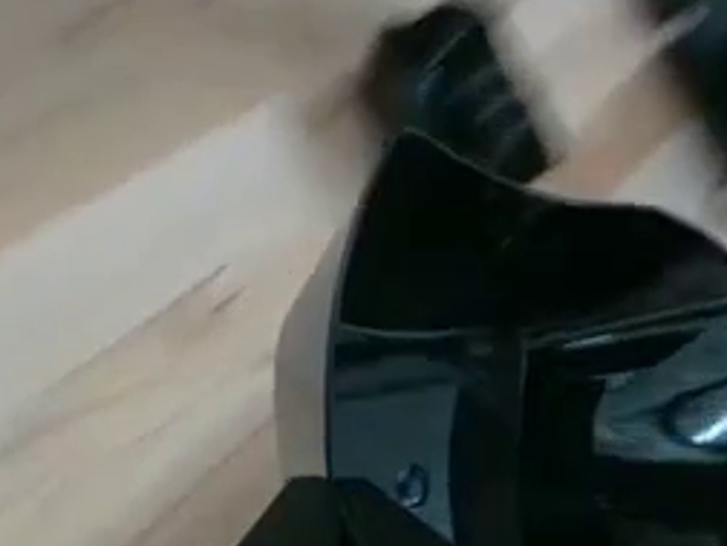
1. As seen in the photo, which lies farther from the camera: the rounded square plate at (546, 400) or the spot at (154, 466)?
the spot at (154, 466)
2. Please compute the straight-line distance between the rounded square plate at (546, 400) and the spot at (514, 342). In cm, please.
1.0 cm
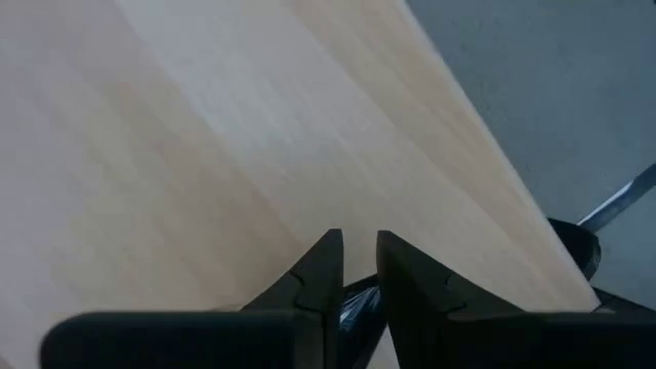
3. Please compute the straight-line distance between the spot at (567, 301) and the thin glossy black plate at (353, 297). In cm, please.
9.8 cm
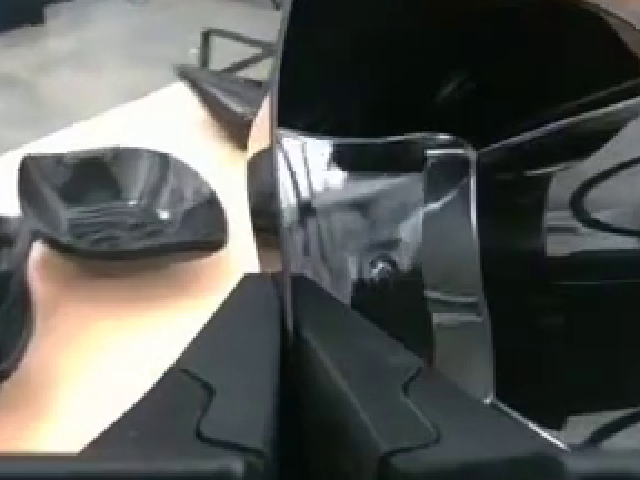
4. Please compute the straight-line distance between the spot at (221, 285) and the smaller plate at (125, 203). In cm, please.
5.8 cm
